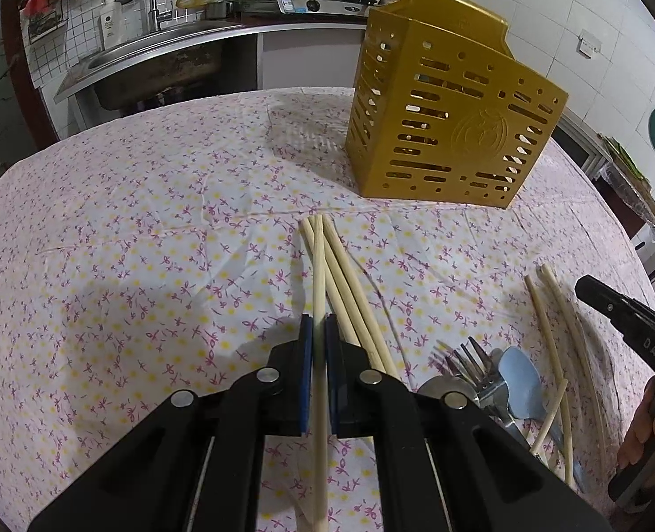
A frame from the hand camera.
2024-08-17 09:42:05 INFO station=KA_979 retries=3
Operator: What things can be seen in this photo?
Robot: A yellow slotted basket, pale sticks, forks, spoons, black gripper jaws, a patterned tablecloth, a sink and part of a hand are in view.
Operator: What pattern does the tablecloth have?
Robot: It has a small floral pattern in purple-pink and yellow on a white background.
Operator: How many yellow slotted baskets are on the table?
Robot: One
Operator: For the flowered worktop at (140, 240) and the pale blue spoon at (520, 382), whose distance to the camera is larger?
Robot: The flowered worktop.
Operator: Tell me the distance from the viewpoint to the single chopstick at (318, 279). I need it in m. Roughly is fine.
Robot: 0.15 meters.
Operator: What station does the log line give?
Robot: KA_979
